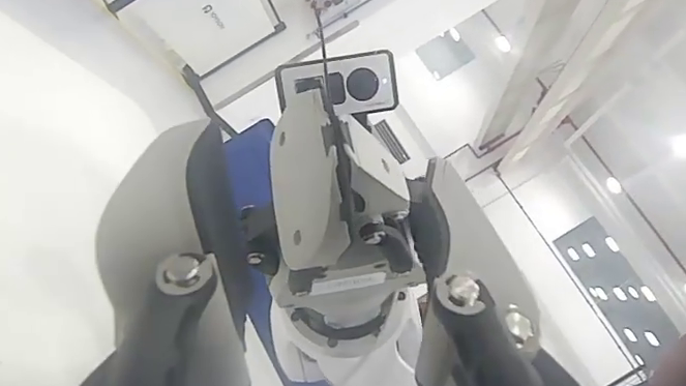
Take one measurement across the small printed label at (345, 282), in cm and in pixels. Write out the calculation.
Real span ≈ 3.4 cm
Opposite edges: (311, 288), (386, 276)
Span in pixels = √((386 − 311)² + (288 − 276)²) = 76 px
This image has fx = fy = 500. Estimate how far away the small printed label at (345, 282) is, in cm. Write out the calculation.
Depth = focal length × real span / span in pixels = 500 × 3.4 / 76 = 22.4 cm
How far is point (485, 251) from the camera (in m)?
0.101
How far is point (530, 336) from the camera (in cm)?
8.5
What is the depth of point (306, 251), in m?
0.163
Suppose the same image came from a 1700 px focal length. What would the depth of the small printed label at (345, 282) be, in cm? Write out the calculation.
Depth = focal length × real span / span in pixels = 1700 × 3.4 / 76 = 76.1 cm
